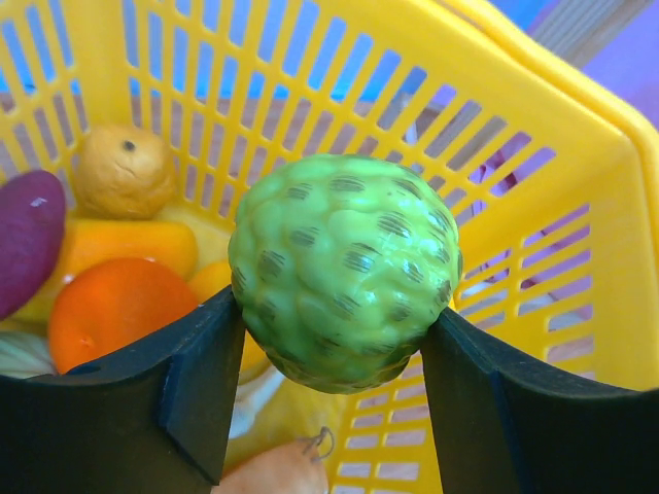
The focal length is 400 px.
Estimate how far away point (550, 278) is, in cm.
19.7
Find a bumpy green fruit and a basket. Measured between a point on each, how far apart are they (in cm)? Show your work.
Bumpy green fruit: pixel (345, 271), depth: about 10.2 cm
Basket: pixel (577, 154), depth: about 20.4 cm
Gap across the image: about 13.3 cm
Depth gap = 20.4 - 10.2 = 10.2 cm
Total distance = sqrt(gap across the image^2 + depth gap^2) = sqrt(13.3^2 + 10.2^2) = 16.8 cm
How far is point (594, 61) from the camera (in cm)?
25.5
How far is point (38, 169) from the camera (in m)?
0.224
